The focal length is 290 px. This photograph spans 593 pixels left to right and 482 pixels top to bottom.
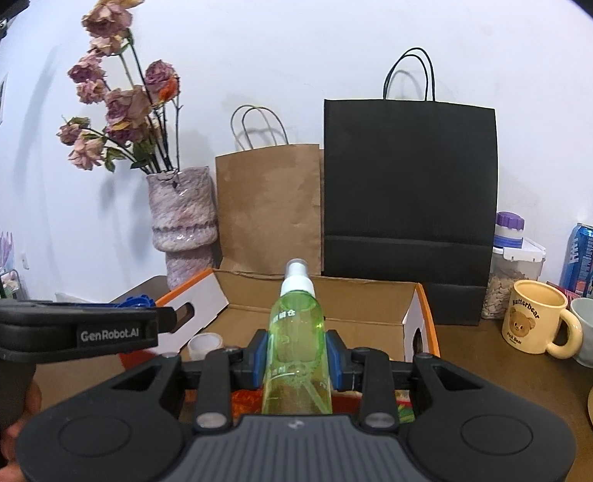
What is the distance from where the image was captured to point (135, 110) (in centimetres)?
37.2

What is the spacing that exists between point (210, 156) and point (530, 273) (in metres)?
0.634

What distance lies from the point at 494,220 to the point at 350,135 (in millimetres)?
238

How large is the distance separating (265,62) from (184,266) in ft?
1.410

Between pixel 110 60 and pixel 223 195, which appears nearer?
pixel 223 195

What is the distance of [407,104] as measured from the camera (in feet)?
1.141

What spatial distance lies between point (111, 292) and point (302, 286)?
0.892m

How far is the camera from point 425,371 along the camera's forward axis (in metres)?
0.075

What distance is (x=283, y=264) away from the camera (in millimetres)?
487

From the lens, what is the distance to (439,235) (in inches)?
14.60

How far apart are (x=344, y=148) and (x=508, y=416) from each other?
385 mm

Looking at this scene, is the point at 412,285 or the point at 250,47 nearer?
the point at 412,285

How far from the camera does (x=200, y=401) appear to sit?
6.0 centimetres

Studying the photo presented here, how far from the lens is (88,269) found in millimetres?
801

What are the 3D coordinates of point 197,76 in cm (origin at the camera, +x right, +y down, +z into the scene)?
(-21.4, -36.6, 52.9)

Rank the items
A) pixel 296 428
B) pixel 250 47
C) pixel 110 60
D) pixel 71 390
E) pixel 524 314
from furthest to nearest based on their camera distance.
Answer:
1. pixel 110 60
2. pixel 250 47
3. pixel 524 314
4. pixel 71 390
5. pixel 296 428

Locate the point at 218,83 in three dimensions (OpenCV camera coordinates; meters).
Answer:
(-0.162, -0.336, 0.522)

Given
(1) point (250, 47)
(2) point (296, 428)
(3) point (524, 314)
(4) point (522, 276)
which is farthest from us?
(1) point (250, 47)

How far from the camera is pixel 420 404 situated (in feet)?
0.226

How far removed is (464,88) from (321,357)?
0.525 m

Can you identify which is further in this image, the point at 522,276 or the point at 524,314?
the point at 522,276

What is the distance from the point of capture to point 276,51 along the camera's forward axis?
1.552 feet

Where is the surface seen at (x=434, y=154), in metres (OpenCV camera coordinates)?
(0.188, -0.123, 0.350)
